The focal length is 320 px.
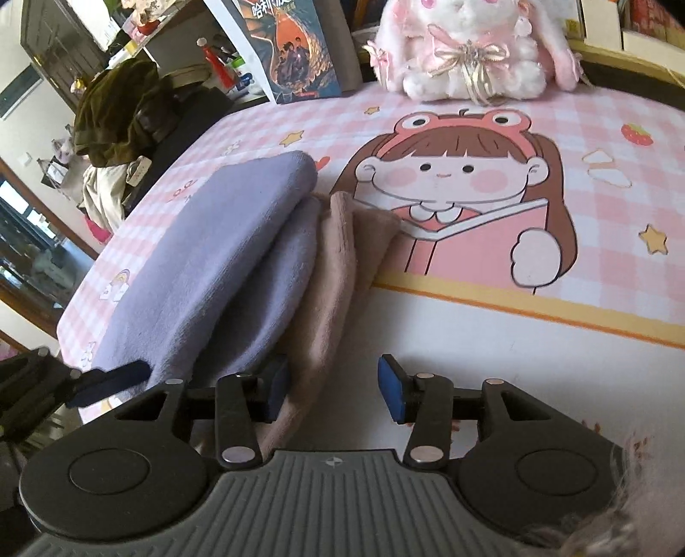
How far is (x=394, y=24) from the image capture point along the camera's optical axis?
24.8cm

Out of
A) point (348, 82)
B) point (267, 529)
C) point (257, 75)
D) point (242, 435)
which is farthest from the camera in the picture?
point (257, 75)

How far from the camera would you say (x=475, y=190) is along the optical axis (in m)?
0.21

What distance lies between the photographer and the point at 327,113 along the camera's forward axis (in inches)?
15.15

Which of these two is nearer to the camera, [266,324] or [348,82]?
[266,324]

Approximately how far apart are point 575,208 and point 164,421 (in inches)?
9.49

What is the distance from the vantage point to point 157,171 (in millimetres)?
557

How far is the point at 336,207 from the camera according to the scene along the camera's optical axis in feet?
0.61

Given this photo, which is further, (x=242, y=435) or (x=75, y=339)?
(x=75, y=339)

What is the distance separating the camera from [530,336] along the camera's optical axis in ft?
0.46

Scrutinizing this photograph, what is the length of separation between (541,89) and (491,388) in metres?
0.31

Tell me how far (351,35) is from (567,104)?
32.1cm

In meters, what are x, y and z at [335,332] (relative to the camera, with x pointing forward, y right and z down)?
(0.143, 0.002, 0.021)

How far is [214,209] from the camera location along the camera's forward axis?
206 millimetres

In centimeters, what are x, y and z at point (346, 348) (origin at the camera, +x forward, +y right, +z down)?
(18.2, 0.9, 3.6)

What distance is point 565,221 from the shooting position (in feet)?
0.53

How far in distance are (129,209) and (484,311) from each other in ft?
2.16
